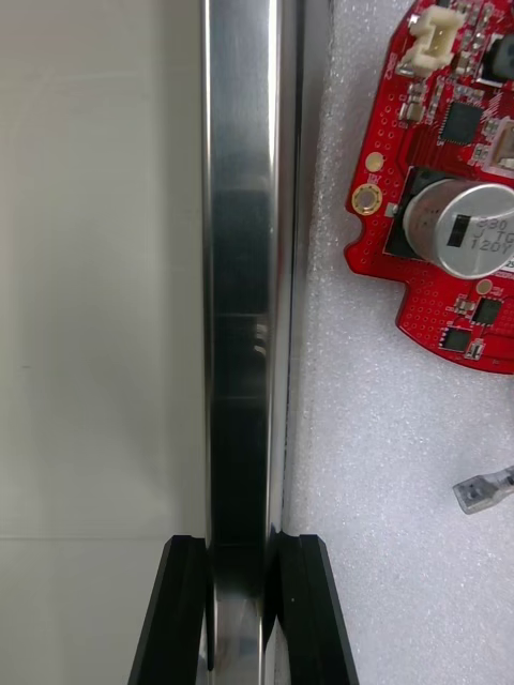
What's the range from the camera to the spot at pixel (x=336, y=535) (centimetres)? About 11.7 centimetres
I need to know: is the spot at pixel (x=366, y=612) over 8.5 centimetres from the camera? Yes
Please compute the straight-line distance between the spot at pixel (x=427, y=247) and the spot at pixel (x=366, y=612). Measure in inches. About 4.3 inches
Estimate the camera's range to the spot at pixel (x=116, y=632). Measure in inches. About 5.0 inches
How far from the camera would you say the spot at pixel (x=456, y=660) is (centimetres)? About 13.2 centimetres
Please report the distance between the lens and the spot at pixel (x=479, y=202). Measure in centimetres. About 7.2 centimetres
